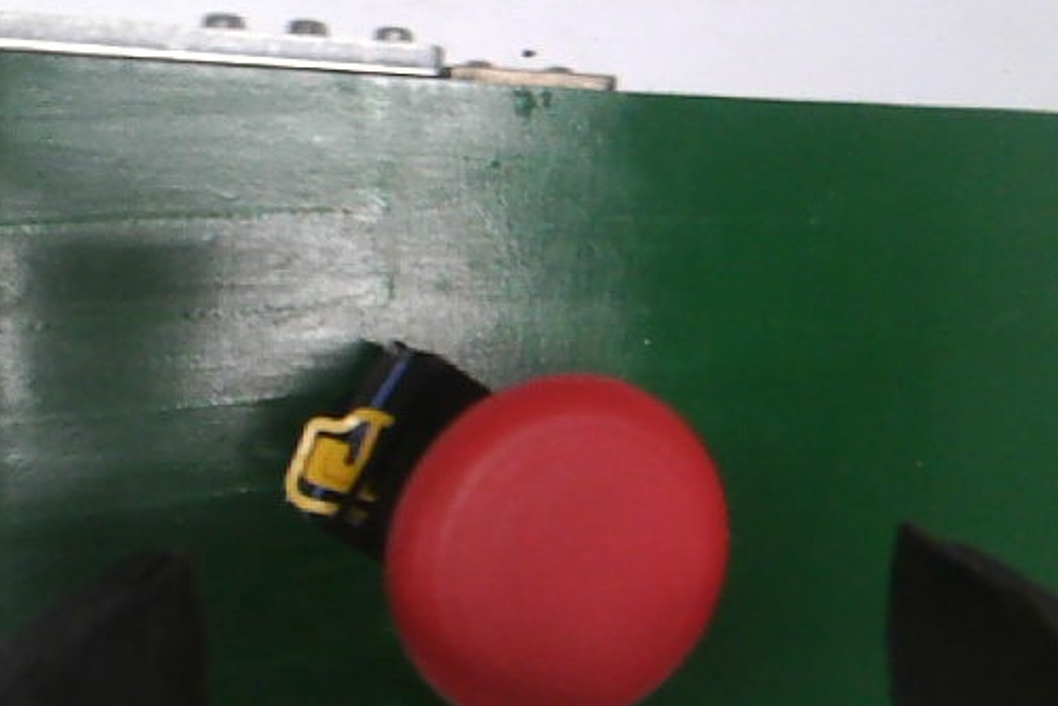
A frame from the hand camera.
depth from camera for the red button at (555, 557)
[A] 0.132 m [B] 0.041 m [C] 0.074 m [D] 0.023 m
A
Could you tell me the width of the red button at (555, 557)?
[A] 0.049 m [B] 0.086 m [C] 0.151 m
A
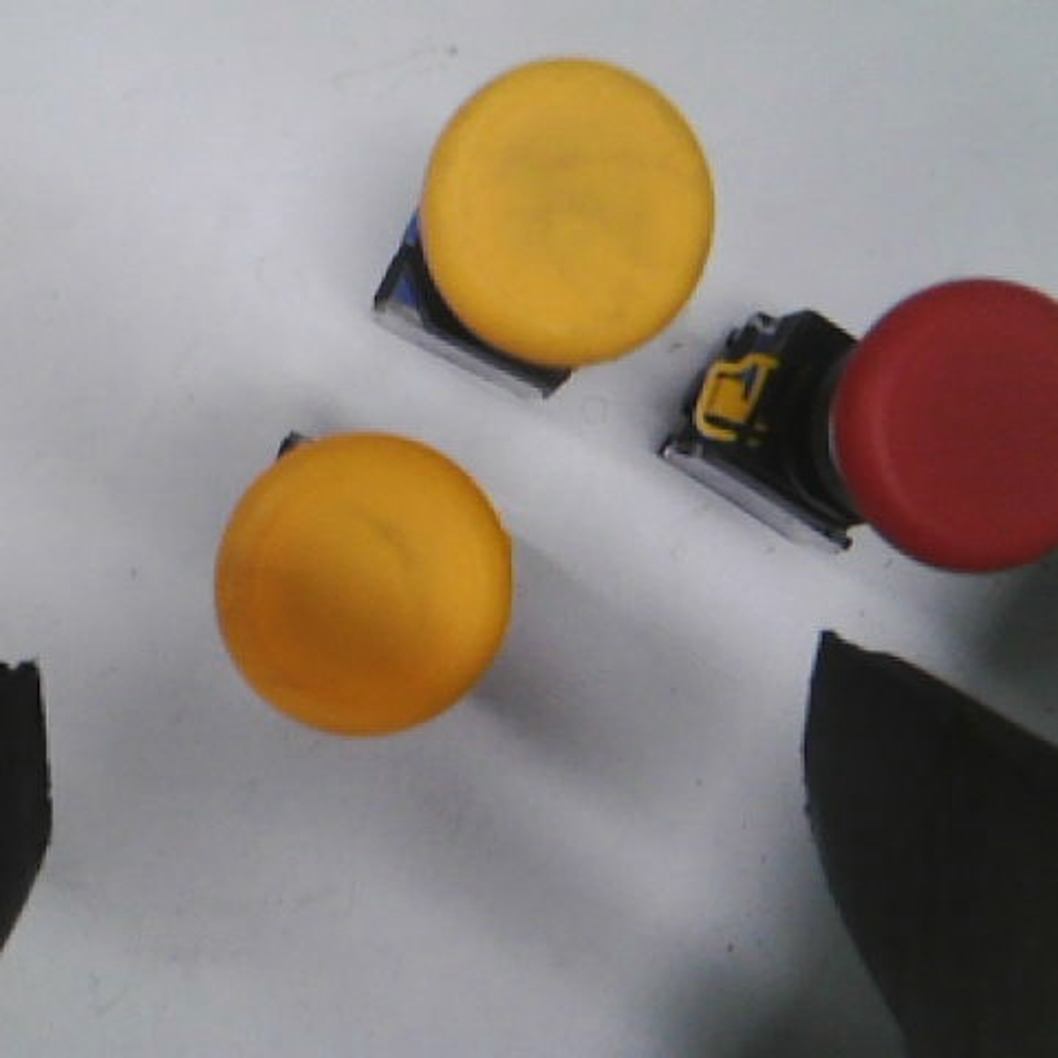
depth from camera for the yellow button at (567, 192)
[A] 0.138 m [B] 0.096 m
A
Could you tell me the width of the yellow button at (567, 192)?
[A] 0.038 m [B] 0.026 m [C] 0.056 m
A
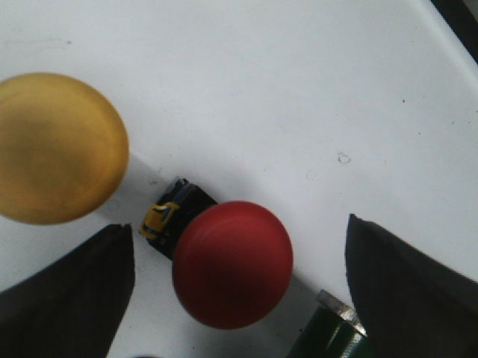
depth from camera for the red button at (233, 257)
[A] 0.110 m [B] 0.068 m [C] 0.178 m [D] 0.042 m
A
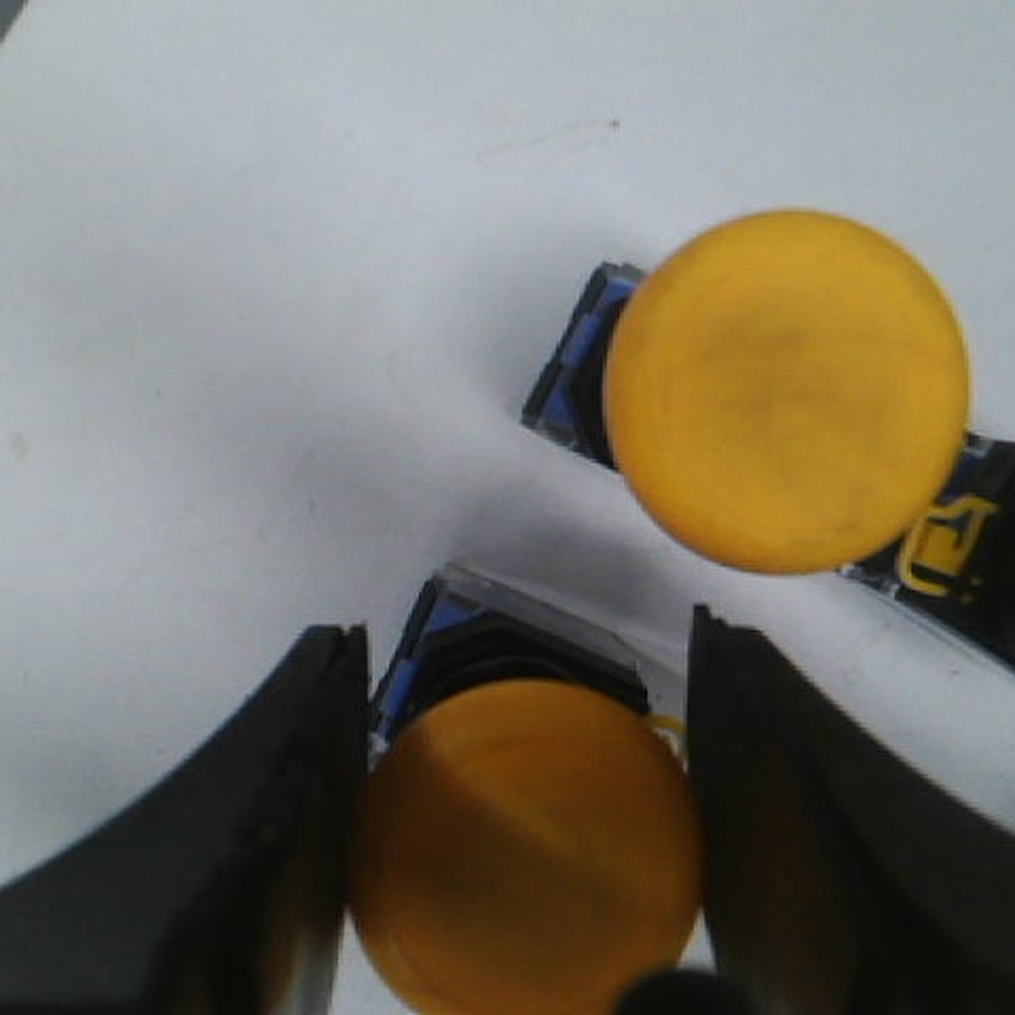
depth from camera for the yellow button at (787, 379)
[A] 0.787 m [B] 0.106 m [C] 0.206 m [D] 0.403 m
B
